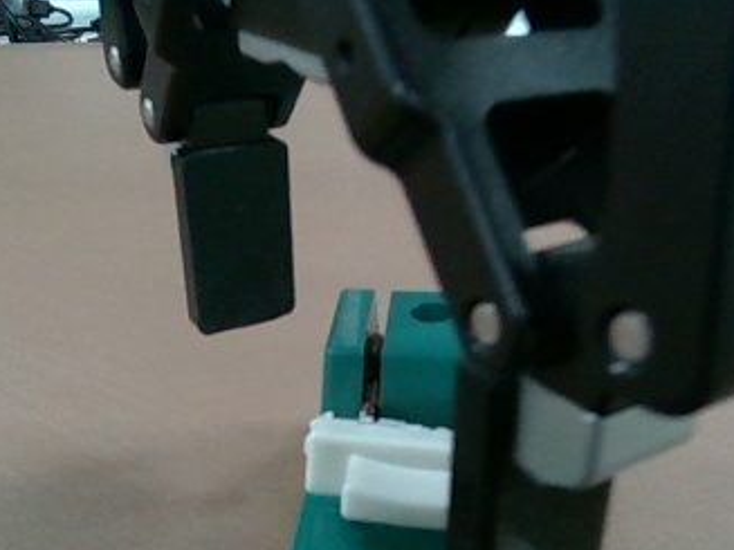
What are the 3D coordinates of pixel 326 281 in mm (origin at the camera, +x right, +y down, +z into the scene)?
(-14, 3, 306)

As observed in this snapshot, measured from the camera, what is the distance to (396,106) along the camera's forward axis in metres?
0.097

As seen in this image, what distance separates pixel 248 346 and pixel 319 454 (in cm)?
13.2

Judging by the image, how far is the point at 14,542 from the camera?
7.48 inches

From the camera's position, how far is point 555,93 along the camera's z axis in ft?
0.351

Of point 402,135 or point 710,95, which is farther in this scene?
point 402,135

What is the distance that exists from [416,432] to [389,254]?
7.35 inches

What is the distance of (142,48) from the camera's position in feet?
0.539

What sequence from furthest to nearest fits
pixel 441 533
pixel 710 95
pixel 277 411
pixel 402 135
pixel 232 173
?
pixel 277 411 > pixel 232 173 > pixel 441 533 > pixel 402 135 > pixel 710 95

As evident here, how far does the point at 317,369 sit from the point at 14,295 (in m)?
0.119

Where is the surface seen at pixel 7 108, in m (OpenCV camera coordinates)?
(-0.211, -0.097, 0.529)

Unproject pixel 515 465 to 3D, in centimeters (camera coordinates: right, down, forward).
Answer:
(1.8, 2.3, 10.2)

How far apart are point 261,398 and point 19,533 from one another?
0.238ft

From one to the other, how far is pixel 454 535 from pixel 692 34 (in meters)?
0.068

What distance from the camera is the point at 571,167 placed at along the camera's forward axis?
0.115 meters

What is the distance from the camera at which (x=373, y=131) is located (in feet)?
0.330

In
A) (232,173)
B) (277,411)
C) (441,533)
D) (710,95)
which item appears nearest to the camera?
(710,95)

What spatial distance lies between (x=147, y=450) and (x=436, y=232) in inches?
5.72

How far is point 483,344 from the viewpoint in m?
0.096

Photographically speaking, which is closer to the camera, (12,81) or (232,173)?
(232,173)

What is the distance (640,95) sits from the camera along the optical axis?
79mm

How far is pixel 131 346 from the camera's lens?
268mm

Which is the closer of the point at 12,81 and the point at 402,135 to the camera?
the point at 402,135
